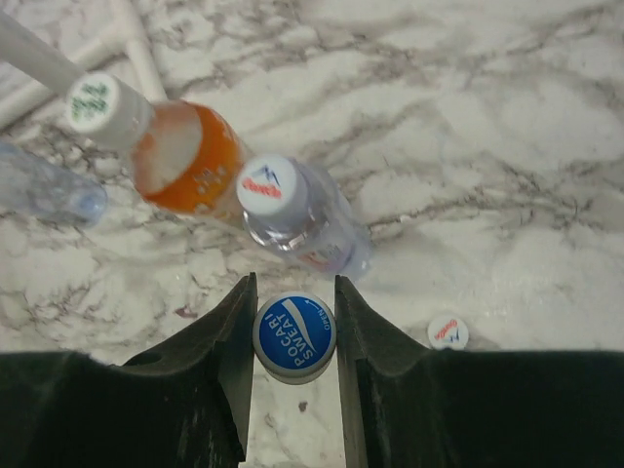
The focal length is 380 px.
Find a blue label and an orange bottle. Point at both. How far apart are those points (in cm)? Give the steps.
Blue label: at (295, 327), depth ≈ 12.5 cm
Orange bottle: at (187, 155), depth ≈ 19.7 cm
Offset in the image plane ≈ 9.3 cm
Depth offset = 19.7 - 12.5 = 7.2 cm
Straight-line distance = sqrt(offset in the image plane^2 + depth offset^2) = sqrt(9.3^2 + 7.2^2) = 11.8 cm
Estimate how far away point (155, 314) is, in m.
0.39
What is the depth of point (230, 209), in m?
0.24
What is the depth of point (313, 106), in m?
0.39
